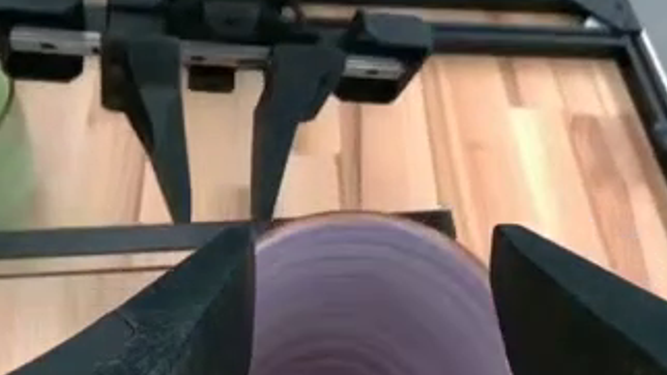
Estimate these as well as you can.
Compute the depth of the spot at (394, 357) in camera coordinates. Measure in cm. ~21.2 cm.
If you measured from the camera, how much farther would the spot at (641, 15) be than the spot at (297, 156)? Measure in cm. ~143.2 cm.
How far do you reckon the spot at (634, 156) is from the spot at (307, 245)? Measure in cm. ~42.1 cm.
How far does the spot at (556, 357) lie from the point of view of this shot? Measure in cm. ~8.6 cm.
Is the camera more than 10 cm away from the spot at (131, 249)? Yes.
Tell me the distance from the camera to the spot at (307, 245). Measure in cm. ~18.0 cm.
